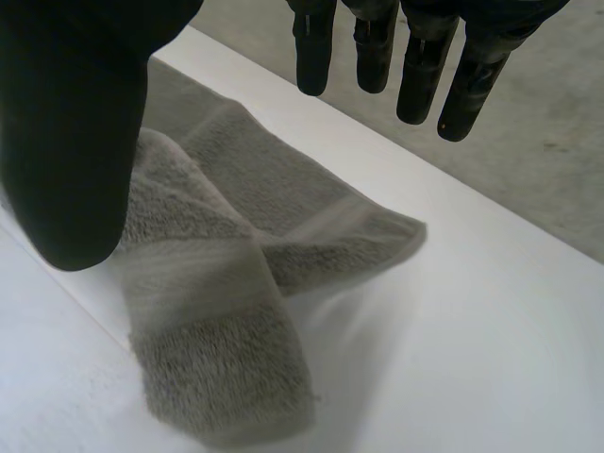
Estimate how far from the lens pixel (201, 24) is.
0.760 metres
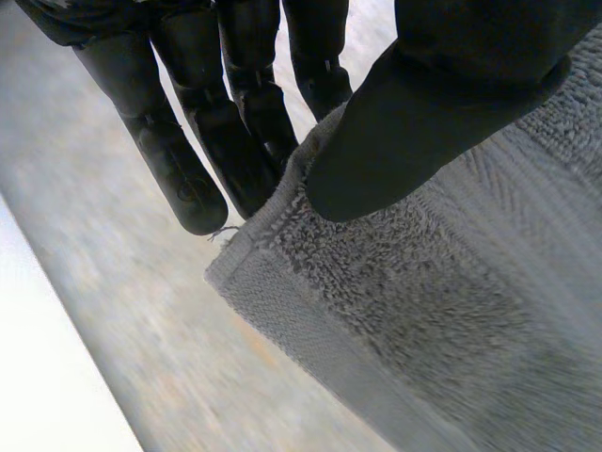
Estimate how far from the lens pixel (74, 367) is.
0.570 metres
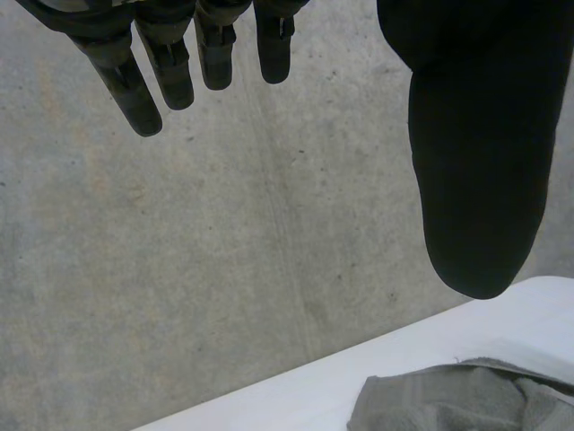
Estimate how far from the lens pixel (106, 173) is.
0.617 metres
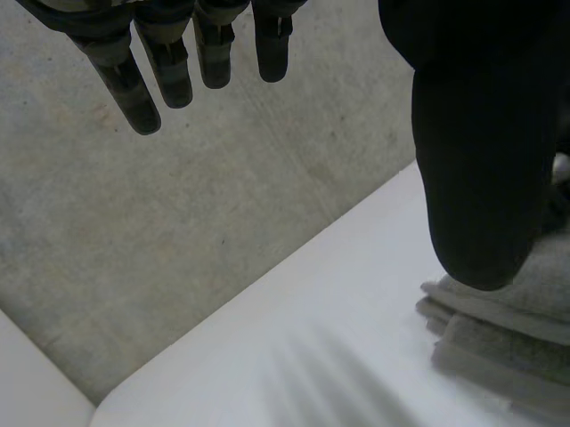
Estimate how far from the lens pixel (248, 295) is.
0.657 metres
